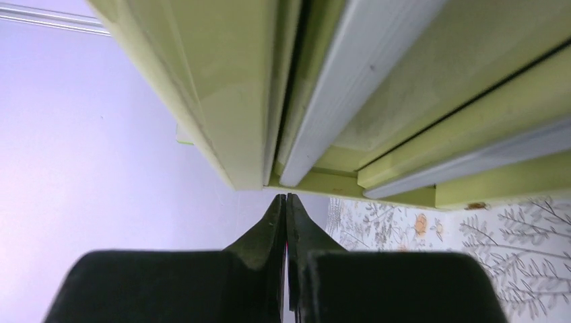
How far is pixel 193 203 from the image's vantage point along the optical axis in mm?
740

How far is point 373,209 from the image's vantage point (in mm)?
392

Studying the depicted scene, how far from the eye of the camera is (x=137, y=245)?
73.6cm

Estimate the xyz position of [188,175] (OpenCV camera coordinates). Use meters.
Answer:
(-0.253, 0.028, 0.736)

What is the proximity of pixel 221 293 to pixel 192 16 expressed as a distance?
0.040 meters

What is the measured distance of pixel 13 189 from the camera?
0.702 metres

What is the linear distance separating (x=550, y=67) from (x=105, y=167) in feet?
2.737

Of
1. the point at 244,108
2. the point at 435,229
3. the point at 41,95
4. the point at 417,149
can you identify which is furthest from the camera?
the point at 41,95

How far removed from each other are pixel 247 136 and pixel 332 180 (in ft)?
0.329

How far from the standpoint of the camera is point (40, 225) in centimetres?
71.2

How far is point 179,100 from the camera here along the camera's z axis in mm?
67

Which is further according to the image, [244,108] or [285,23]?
[244,108]

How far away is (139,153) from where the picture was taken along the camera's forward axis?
72.5 cm

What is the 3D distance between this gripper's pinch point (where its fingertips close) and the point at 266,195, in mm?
605

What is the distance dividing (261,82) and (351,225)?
1.453 ft

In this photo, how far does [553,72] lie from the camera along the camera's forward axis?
66 mm

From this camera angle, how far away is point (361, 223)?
0.431 metres

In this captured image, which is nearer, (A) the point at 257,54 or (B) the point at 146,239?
(A) the point at 257,54

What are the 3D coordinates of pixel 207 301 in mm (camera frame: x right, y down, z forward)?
(-8, 14, 30)

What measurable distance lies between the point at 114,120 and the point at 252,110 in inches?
30.60

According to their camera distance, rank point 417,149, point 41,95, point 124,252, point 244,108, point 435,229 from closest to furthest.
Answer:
point 124,252, point 244,108, point 417,149, point 435,229, point 41,95

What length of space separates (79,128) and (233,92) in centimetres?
82.4

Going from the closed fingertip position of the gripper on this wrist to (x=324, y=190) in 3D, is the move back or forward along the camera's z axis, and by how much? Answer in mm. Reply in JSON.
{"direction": "forward", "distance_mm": 26}

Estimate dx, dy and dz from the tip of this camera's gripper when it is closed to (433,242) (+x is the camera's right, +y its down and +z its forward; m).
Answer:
(0.123, 0.047, 0.093)

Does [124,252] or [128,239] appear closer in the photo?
[124,252]

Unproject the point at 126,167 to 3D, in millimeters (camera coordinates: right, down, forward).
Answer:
(-406, 6, 725)

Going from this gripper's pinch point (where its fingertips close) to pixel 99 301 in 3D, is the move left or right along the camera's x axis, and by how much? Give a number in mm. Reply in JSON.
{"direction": "left", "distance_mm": 19}
